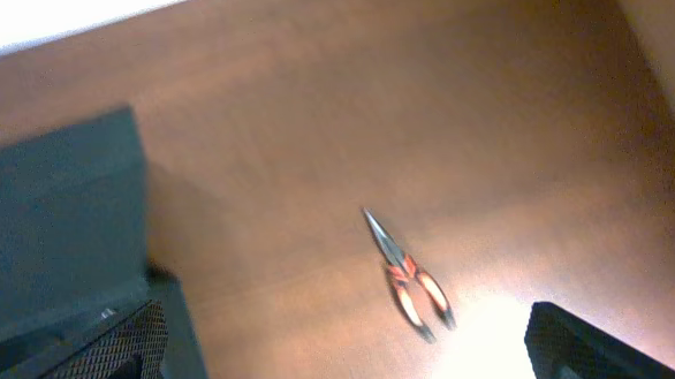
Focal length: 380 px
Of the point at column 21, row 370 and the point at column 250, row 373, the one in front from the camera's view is the point at column 21, row 370.
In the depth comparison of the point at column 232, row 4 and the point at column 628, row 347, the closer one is the point at column 628, row 347.
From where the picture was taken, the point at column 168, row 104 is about 501 millimetres away.
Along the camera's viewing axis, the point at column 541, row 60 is 509 millimetres out.
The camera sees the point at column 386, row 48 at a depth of 511 millimetres.
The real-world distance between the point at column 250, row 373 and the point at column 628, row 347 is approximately 459 millimetres.
